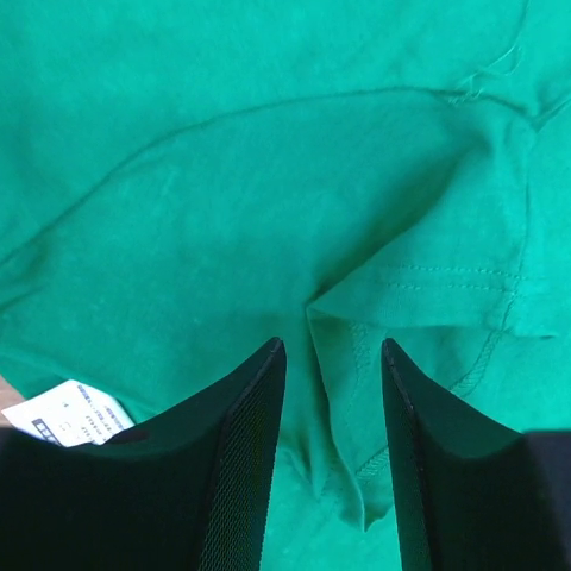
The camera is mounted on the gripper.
Q: how far to the white label at pixel (67, 416) from the fingertips
A: 9.9 cm
B: 5.8 cm
A: A
